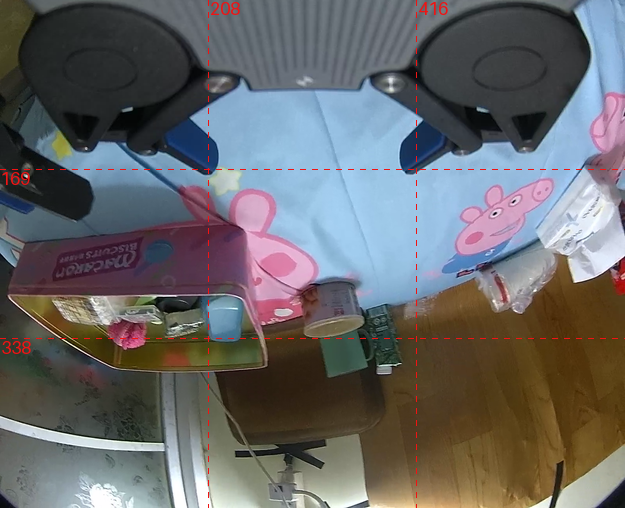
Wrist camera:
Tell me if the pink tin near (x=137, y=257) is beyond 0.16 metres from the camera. yes
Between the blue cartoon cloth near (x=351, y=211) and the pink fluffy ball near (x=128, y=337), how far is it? 0.351 metres
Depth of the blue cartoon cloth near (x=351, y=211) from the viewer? 0.271 metres
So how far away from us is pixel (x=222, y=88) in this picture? 0.060 metres
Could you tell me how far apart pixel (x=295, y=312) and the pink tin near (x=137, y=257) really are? 0.278 metres
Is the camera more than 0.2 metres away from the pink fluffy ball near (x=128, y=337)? yes
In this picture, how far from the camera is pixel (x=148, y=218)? 0.240 metres
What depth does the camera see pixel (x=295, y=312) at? 0.454 metres
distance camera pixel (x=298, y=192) 0.243 metres
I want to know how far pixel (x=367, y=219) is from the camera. 0.286 metres
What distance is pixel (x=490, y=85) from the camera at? 0.051 metres
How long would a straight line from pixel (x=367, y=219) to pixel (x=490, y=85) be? 0.237 metres
